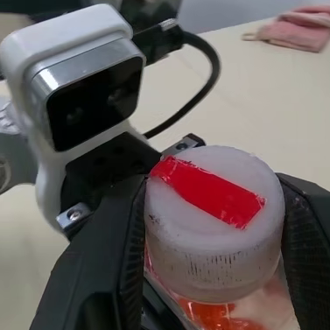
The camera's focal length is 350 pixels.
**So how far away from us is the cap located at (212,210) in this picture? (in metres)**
about 0.08 metres

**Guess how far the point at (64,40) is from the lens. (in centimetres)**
about 12 centimetres

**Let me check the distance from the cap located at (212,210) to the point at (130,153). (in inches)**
about 3 inches

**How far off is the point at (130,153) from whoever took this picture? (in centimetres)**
about 16 centimetres

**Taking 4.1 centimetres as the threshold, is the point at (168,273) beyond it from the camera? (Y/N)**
Y

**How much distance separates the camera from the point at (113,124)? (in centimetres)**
about 15 centimetres

